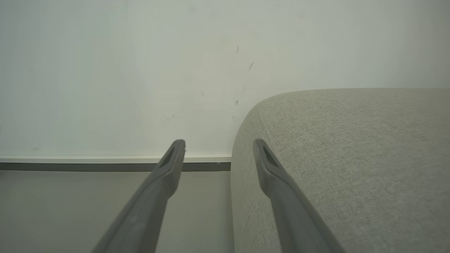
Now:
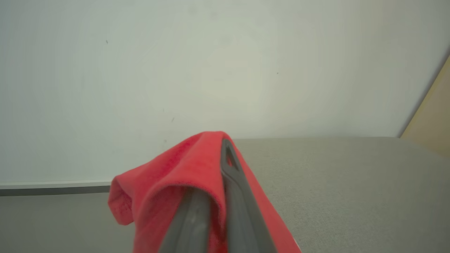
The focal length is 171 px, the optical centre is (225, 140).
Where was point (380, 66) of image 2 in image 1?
out of view
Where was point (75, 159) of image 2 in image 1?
[108, 121]
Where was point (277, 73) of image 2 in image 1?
out of view
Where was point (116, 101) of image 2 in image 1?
[154, 22]
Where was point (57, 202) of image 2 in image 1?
[93, 177]
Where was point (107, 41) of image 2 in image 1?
out of view
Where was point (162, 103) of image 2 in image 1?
[224, 21]
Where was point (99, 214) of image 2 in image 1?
hidden
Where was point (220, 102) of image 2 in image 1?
[321, 12]
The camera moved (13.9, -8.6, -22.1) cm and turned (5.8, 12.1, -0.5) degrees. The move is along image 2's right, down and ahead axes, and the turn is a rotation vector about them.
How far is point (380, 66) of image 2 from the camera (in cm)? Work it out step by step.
Same point in image 1: out of view, so can't triangulate
Depth by eye ≈ 63.8 cm
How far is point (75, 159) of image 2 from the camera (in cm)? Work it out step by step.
Same point in image 1: (108, 121)
Lens distortion: too large to triangulate
Depth by eye ≈ 62.9 cm
